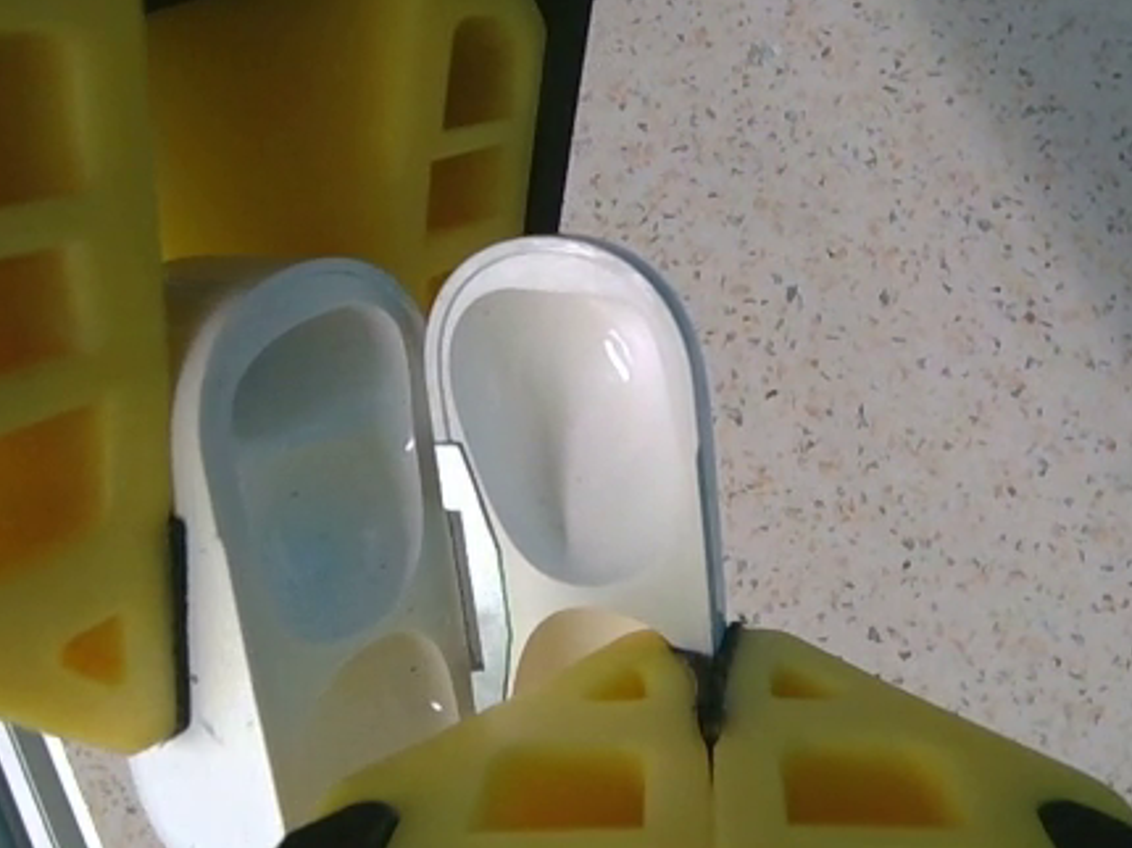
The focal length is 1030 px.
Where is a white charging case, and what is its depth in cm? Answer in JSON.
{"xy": [435, 512], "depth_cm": 8.7}
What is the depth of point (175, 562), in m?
0.073
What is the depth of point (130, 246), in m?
0.061
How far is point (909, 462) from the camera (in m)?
0.288
